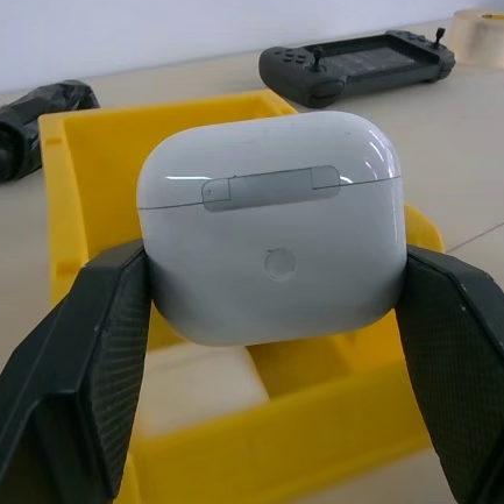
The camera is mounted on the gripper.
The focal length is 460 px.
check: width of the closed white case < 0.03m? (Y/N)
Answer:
N.
